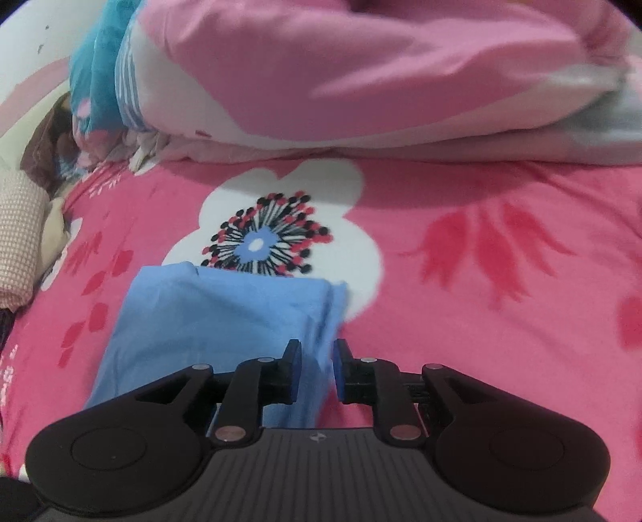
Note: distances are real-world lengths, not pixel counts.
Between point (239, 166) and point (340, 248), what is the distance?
0.209 m

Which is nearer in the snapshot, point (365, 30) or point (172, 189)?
point (365, 30)

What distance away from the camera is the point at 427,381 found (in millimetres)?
78

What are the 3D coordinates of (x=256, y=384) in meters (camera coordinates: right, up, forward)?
(-0.017, -0.032, 0.075)

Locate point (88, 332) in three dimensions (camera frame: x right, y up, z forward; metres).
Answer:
(-0.296, -0.084, 0.290)

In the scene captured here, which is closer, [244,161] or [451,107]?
[451,107]

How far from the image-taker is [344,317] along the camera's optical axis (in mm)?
202

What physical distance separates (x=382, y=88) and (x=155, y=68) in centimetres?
21.5

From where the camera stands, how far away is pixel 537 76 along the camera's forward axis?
132 mm

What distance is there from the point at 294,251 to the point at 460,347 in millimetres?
152

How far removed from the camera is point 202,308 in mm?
207

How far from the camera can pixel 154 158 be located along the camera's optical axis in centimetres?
51.7

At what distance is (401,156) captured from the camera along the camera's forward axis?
0.267m

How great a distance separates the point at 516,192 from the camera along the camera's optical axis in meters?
0.214

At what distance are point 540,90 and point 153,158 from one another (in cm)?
63.4

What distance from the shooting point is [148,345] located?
8.21 inches

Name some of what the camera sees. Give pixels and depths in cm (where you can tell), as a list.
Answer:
- beige checked cloth [16, 249]
- blue garment [209, 321]: 20.0 cm
